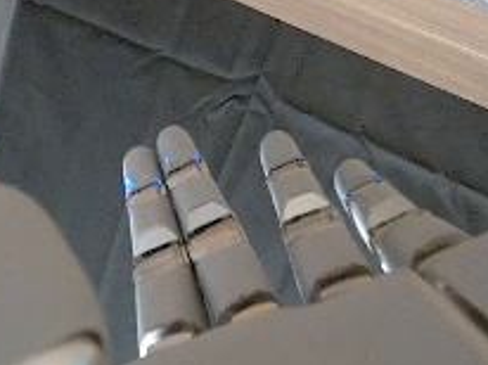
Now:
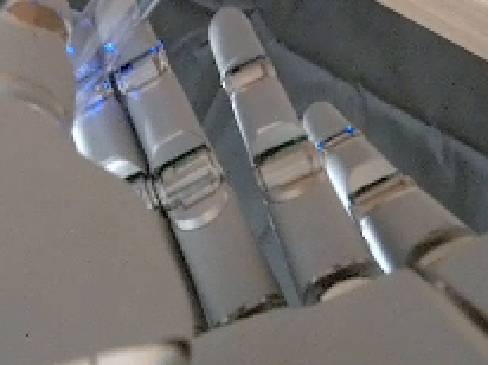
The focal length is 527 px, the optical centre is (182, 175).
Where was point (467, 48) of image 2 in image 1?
[465, 97]
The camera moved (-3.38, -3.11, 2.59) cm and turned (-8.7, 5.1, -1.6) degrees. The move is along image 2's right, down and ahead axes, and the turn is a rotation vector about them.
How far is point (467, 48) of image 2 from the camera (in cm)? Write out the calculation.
Same point in image 1: (465, 97)
Lens distortion: small, but non-square pixels can throw off triangulation
Depth by eye ~ 47.7 cm
